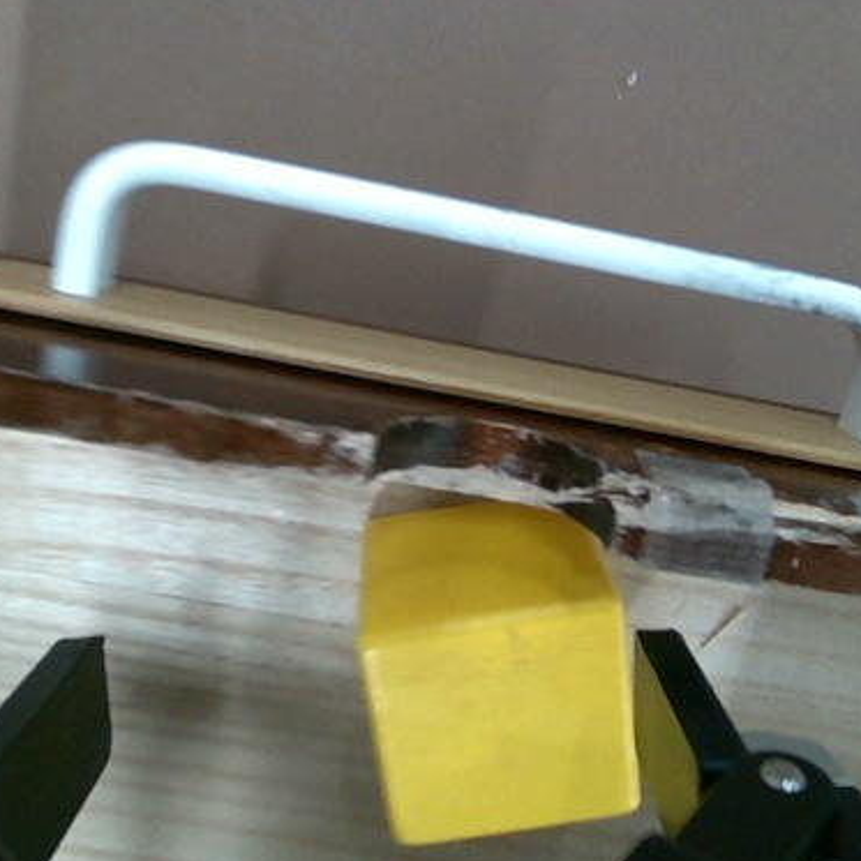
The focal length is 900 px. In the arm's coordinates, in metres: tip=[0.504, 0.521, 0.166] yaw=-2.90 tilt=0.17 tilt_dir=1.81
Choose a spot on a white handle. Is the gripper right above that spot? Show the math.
White handle: pixel (474, 218)
Going straight down, the gripper lands at: (373, 649)
Gap right in the image ≈ 0.020 m
Gap up in the image ≈ 0.075 m
Image right, in the arm's axes = (cos(yaw), sin(yaw)) = (cos(-2.90), sin(-2.90)) = (-0.971, -0.239)
Image up, in the arm's axes = (-sin(yaw), cos(yaw)) = (0.239, -0.971)
Move = gap right * image right + gap up * image up = 0.020 * (-0.971, -0.239) + 0.075 * (0.239, -0.971) = (-0.001, -0.078) m
Goal = tip + move = (0.504, 0.521) + (-0.001, -0.078) = (0.503, 0.443) m
Length of the move = sqrt((-0.001)^2 + (-0.078)^2) = 0.078 m
Lined up (within 0.02 m)? 0.078 >= 0.02, so no
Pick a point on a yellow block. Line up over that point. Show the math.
Yellow block: pixel (497, 670)
Going straight down, the gripper lands at: (373, 649)
Gap right in the image ≈ 0.022 m
Gap up in the image ≈ 0.004 m
Image right, in the arm's axes = (cos(yaw), sin(yaw)) = (cos(-2.90), sin(-2.90)) = (-0.971, -0.239)
Image up, in the arm's axes = (-sin(yaw), cos(yaw)) = (0.239, -0.971)
Move = gap right * image right + gap up * image up = 0.022 * (-0.971, -0.239) + 0.004 * (0.239, -0.971) = (-0.020, -0.009) m
Goal = tip + move = (0.504, 0.521) + (-0.020, -0.009) = (0.484, 0.512) m
Length of the move = sqrt((-0.020)^2 + (-0.009)^2) = 0.022 m
Lined up to begin with (within 0.02 m)? 0.022 >= 0.02, so no
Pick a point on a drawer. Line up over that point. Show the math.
Drawer: pixel (38, 532)
Going straight down, the gripper lands at: (373, 649)
Gap right in the image ≈ -0.078 m
Gap up in the image ≈ 0.002 m
Image right, in the arm's axes = (cos(yaw), sin(yaw)) = (cos(-2.90), sin(-2.90)) = (-0.971, -0.239)
Image up, in the arm's axes = (-sin(yaw), cos(yaw)) = (0.239, -0.971)
Move = gap right * image right + gap up * image up = -0.078 * (-0.971, -0.239) + 0.002 * (0.239, -0.971) = (0.076, 0.017) m
Goal = tip + move = (0.504, 0.521) + (0.076, 0.017) = (0.580, 0.538) m
Length of the move = sqrt(0.076^2 + 0.017^2) = 0.078 m
Lined up to begin with (within 0.02 m)? 0.078 >= 0.02, so no
